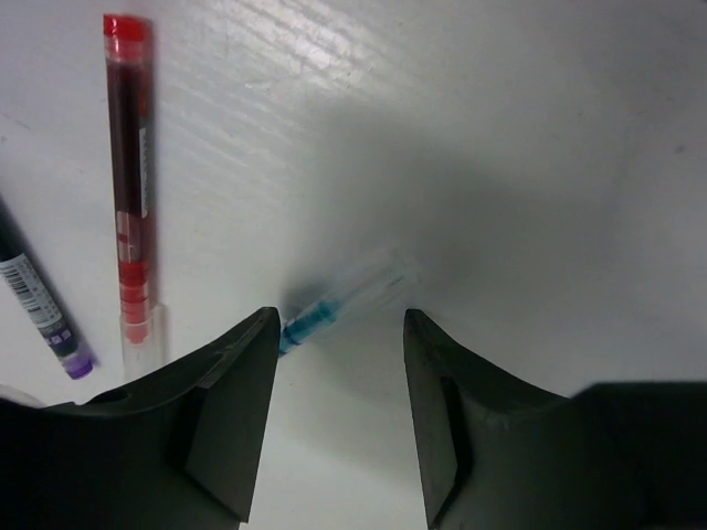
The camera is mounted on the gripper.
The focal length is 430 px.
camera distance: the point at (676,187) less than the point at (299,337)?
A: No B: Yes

B

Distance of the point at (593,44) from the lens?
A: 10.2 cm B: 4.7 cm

A

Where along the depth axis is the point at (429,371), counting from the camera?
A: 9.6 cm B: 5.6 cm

A

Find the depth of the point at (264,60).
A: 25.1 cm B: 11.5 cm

B

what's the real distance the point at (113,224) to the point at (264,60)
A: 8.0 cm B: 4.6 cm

A

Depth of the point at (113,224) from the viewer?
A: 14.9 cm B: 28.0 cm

A

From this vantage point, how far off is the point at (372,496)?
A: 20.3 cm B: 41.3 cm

A

